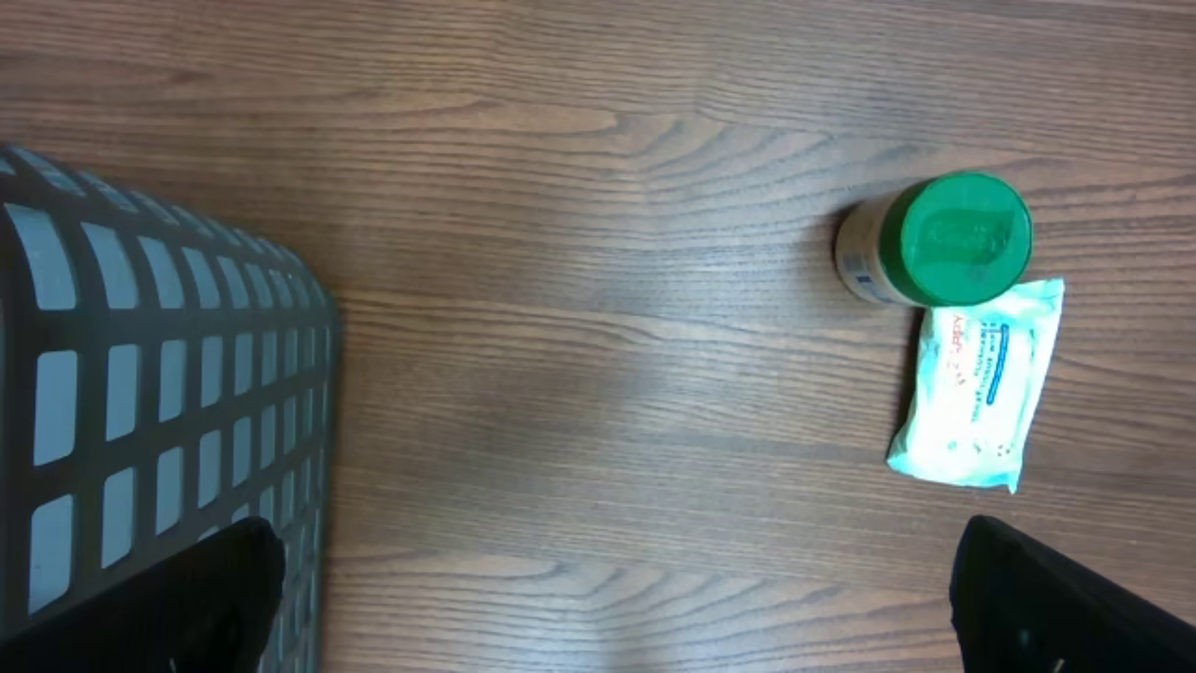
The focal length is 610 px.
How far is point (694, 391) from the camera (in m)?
0.38
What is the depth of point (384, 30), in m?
0.37
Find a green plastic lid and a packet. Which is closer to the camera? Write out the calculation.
Green plastic lid: at (957, 232), depth ~ 29.1 cm
Packet: at (985, 344), depth ~ 35.3 cm
Depths: 29.1 < 35.3
Closer: green plastic lid
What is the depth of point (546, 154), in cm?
37.3
